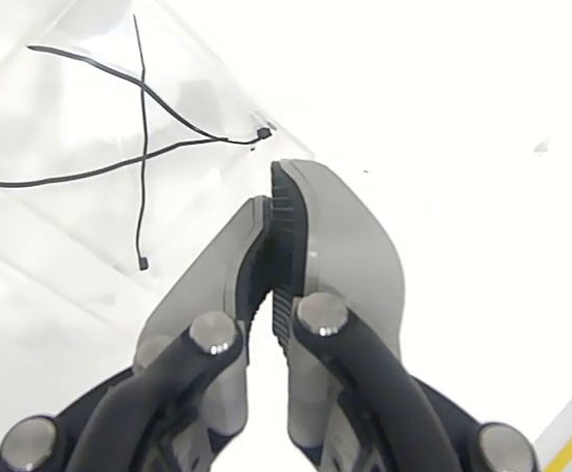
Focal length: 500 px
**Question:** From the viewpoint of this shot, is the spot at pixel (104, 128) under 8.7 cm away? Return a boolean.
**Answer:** False

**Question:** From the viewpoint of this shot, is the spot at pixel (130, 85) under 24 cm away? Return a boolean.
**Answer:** True

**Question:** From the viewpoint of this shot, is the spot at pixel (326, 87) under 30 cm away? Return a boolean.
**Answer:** True

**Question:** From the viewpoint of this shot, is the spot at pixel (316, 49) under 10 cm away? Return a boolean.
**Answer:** False

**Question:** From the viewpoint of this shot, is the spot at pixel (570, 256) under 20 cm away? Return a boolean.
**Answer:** False

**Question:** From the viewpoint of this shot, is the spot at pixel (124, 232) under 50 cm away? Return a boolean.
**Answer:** True

